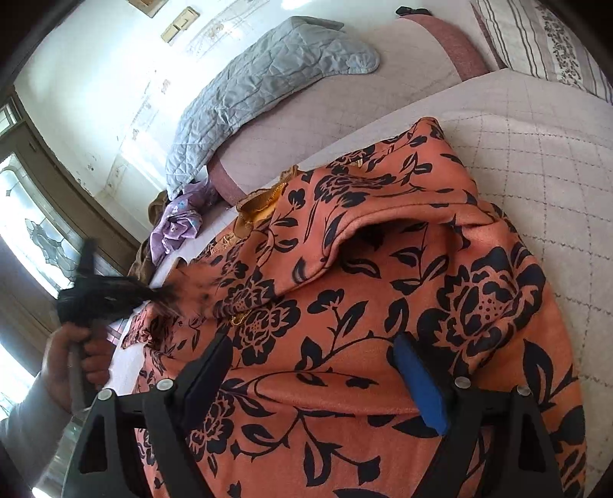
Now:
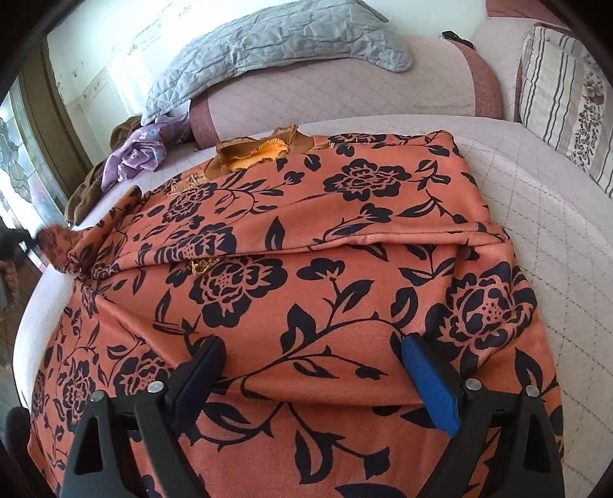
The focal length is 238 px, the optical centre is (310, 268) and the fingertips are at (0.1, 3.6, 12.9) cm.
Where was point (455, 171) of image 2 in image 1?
[436, 155]
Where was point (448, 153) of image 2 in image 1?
[426, 139]
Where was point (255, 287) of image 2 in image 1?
[277, 328]
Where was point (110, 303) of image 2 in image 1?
[174, 360]
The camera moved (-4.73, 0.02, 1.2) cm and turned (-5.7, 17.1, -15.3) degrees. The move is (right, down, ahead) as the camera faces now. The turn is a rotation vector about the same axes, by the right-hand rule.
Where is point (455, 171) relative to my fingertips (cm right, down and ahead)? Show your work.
Same point in image 1: (436, 155)
Lens distortion: too large to triangulate
Depth by eye ≈ 15.1 cm
Right of the camera ≈ 11.6 cm
Down from the camera ≈ -7.8 cm
Offset = (right, down, depth) − fingertips = (11.6, -7.8, 15.1) − (0.1, 3.6, 12.9) = (11.5, -11.4, 2.2) cm
Between the fingers? no
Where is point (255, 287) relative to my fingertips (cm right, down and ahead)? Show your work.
Same point in image 1: (277, 328)
Lens distortion: small
Without the rotation = (277, 328) rotated by (5.7, -17.1, 15.3) degrees = (188, 287)
Shift in x = 188 − 255 = -67 px
Pixels from centre = 188 − 310 = -122 px
Depth = (focal length × move right − pixels from centre × move ahead) / shift = (238 × (-4.73) − (-122) × 1.2) / (-67) = (-1125.74 − (-146.4)) / (-67) = -979.34 / (-67) = 14.6 cm
Right of the camera = (x − centre x) × depth / focal length = (255 − 310) × 14.6 / 238 = -3.4 cm
Down from the camera = (y − centre y) × depth / focal length = (287 − 268) × 14.6 / 238 = 1.2 cm
Offset = (right, down, depth) − fingertips = (-3.4, 1.2, 14.6) − (0.1, 3.6, 12.9) = (-3.5, -2.4, 1.7) cm
Between the fingers? no
